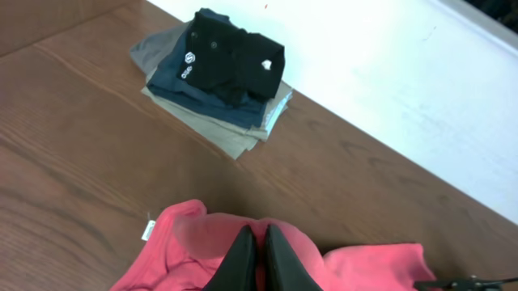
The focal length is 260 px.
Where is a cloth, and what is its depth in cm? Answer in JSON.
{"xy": [223, 69], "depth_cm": 56.5}
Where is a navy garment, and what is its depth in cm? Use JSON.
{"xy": [167, 87], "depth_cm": 53.9}
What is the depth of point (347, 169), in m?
0.676
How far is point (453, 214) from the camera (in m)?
0.735
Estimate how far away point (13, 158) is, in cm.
40.8
